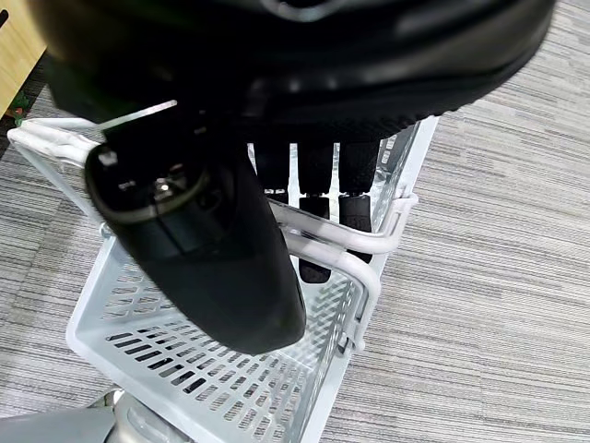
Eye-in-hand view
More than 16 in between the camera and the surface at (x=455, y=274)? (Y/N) Y.
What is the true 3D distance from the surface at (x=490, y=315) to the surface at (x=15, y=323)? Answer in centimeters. 101.0 cm.
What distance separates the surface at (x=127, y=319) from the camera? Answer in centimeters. 30.1 cm.
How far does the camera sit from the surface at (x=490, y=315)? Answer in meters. 0.657 m.
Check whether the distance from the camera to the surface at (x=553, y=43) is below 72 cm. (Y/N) N.
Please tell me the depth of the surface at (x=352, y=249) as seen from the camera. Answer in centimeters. 11.3 cm.
